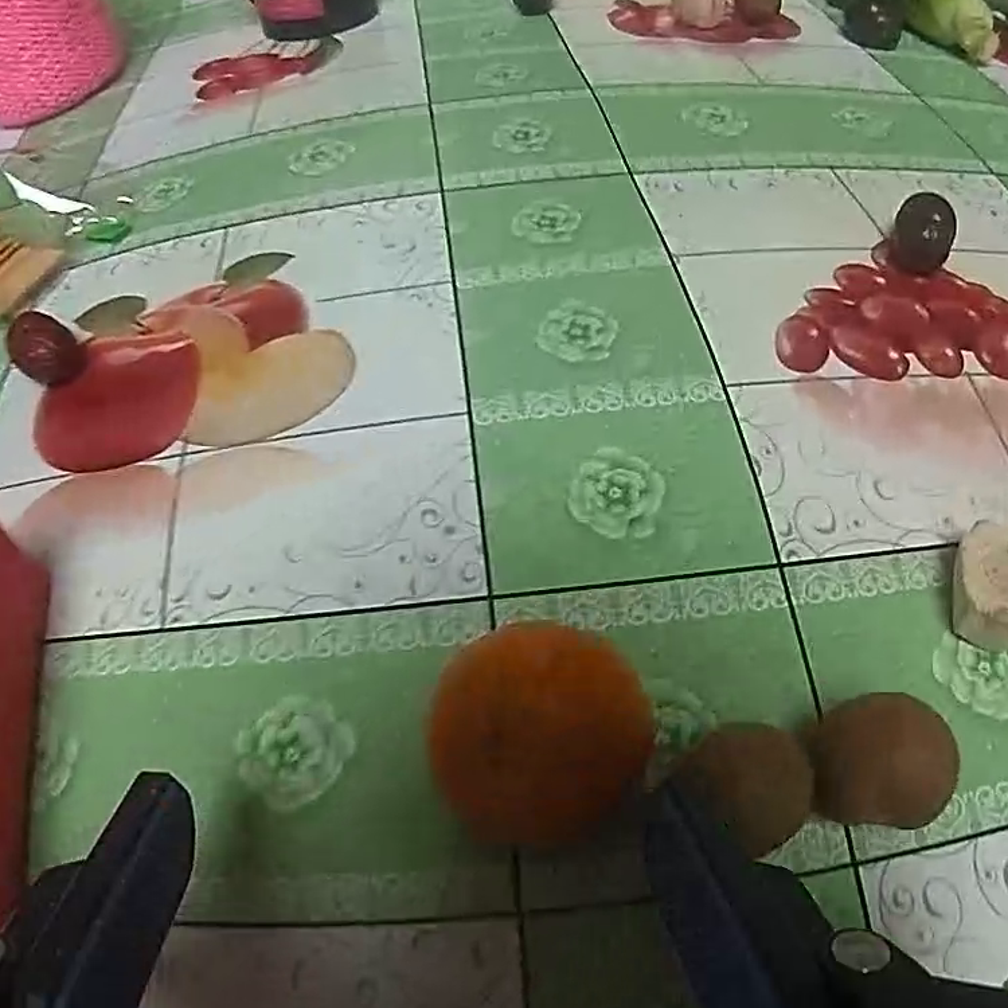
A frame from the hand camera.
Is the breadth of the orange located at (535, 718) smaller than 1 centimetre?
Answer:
no
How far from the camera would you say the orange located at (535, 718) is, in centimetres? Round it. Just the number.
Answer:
11
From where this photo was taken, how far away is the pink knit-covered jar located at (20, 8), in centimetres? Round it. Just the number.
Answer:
27
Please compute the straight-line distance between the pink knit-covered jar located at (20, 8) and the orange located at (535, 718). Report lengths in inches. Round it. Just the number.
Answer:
15
